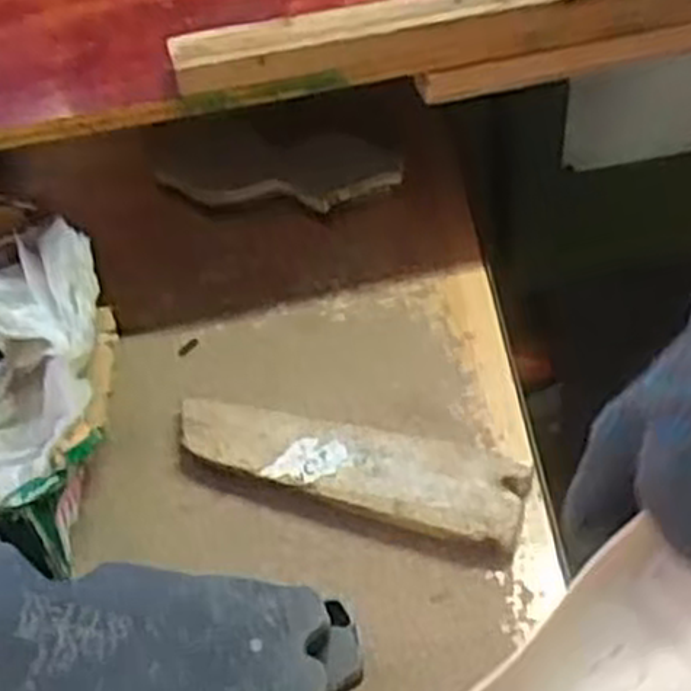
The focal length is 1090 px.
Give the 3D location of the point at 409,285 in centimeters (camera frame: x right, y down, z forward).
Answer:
(4.8, -4.3, 82.3)

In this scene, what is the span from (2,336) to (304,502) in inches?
8.98

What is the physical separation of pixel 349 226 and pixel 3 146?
0.264 meters

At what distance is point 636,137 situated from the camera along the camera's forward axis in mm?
1537

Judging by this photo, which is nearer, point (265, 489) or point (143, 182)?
point (265, 489)

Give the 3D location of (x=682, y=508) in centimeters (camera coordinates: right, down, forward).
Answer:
(11.0, 5.3, 35.0)

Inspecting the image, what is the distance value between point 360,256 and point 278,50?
0.564 feet

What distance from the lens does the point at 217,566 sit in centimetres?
67.1

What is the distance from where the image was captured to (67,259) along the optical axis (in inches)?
29.39

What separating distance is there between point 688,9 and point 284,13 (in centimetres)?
27.4

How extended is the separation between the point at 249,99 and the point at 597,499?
1.480 ft

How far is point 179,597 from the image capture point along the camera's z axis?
20.59 inches

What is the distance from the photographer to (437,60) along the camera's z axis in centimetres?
75.9

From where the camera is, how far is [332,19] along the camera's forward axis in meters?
0.746

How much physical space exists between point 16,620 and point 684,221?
1.293 metres

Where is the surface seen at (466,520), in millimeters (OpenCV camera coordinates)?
(73, 106, 650)

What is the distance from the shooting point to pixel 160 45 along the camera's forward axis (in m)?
0.779

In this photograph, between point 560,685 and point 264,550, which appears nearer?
point 560,685

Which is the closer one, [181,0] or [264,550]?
[264,550]

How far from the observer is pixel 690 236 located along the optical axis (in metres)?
1.606

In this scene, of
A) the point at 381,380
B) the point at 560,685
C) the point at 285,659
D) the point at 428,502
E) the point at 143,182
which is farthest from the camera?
the point at 143,182

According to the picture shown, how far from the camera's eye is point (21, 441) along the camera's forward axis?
2.408 ft

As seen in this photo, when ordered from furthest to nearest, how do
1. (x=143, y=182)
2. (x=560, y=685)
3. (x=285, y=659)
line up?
(x=143, y=182) → (x=285, y=659) → (x=560, y=685)
